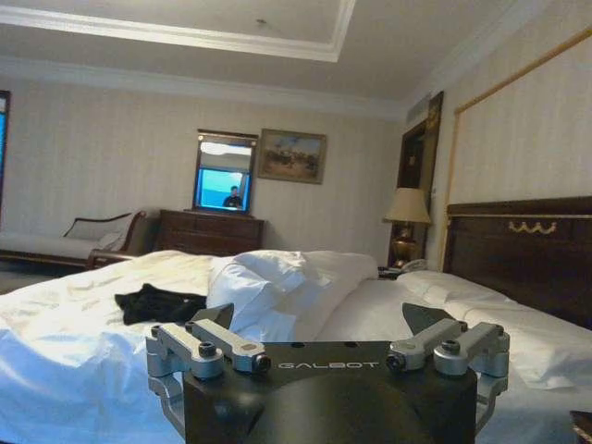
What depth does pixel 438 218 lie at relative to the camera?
309.2cm

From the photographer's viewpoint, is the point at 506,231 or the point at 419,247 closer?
the point at 506,231

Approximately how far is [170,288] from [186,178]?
3.106 meters

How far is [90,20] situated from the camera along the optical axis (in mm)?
3344

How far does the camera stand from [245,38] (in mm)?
3403

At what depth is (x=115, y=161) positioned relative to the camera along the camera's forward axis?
4387mm

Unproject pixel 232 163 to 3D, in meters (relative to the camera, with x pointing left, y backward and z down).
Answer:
(0.785, -4.398, -0.769)

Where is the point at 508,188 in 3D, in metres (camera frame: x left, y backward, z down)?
(-1.241, -2.148, -0.230)

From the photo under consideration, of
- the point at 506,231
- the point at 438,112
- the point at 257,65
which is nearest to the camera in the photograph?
the point at 506,231

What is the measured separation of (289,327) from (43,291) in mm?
876

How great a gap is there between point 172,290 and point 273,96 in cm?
346.9

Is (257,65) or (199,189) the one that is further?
(199,189)

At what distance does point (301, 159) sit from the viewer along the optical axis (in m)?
4.452

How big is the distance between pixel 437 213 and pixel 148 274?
2399 millimetres

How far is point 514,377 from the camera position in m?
1.046

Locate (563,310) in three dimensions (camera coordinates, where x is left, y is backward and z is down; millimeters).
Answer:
(-1156, -1581, 362)

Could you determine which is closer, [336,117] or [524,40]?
[524,40]

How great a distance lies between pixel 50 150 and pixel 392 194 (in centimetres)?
416.9

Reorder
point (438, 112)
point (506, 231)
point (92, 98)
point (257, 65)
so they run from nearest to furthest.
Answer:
point (506, 231), point (438, 112), point (257, 65), point (92, 98)

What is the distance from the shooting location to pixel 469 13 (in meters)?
2.513

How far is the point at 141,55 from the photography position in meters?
3.871

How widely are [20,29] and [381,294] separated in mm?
4138

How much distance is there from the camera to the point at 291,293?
1106 millimetres
